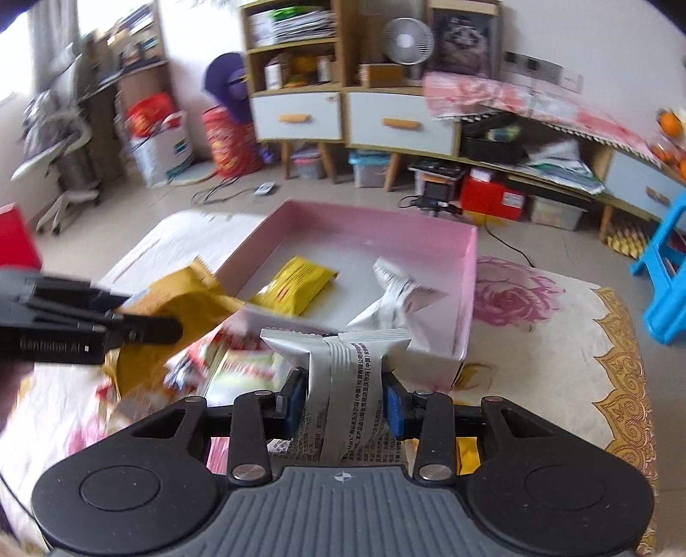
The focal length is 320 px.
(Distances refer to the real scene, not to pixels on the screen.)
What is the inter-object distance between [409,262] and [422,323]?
0.094m

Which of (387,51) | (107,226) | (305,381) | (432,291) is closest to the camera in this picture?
(305,381)

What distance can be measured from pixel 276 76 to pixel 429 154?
0.643 m

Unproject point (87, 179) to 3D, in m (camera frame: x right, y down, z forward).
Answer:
(-1.855, -0.888, 1.601)

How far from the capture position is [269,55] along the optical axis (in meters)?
0.942

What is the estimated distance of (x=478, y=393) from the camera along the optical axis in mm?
248

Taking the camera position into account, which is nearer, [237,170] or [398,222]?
[398,222]

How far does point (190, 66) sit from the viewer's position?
3.954 ft

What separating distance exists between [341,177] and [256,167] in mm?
449

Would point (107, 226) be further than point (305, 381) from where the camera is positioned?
Yes

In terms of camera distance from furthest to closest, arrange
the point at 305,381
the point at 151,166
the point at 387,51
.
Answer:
the point at 151,166 > the point at 387,51 > the point at 305,381

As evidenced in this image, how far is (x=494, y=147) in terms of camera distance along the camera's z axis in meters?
0.842

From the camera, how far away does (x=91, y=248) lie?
44.84 inches

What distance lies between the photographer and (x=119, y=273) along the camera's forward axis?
40.8 centimetres

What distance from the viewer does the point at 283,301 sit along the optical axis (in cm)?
30.8

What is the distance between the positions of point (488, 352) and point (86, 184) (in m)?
2.507

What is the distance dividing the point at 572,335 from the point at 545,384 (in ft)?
0.265

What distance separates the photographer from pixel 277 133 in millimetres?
1093

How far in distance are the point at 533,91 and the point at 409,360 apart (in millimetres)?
1043

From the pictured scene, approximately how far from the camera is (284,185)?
1.247 metres

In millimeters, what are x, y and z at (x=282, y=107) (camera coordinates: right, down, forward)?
(-230, -724, 1004)

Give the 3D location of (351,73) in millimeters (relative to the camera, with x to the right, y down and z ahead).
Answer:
(22, -794, 892)

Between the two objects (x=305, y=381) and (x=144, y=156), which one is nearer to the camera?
(x=305, y=381)
